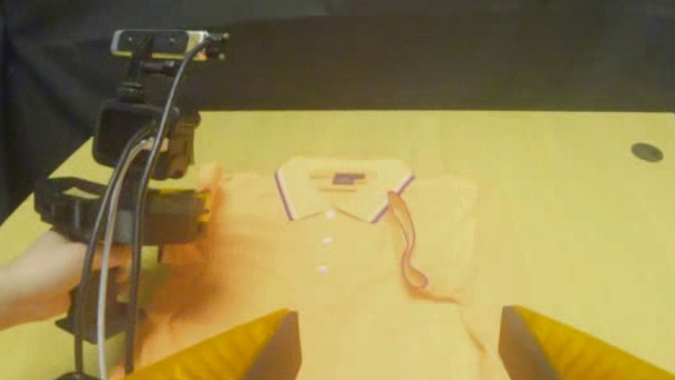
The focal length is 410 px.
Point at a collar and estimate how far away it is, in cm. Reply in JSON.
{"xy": [343, 184], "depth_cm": 51.0}
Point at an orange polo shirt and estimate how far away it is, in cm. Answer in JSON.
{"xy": [343, 236], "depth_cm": 43.5}
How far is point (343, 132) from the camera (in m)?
0.646
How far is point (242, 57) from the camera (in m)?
0.672
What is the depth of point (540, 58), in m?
0.657
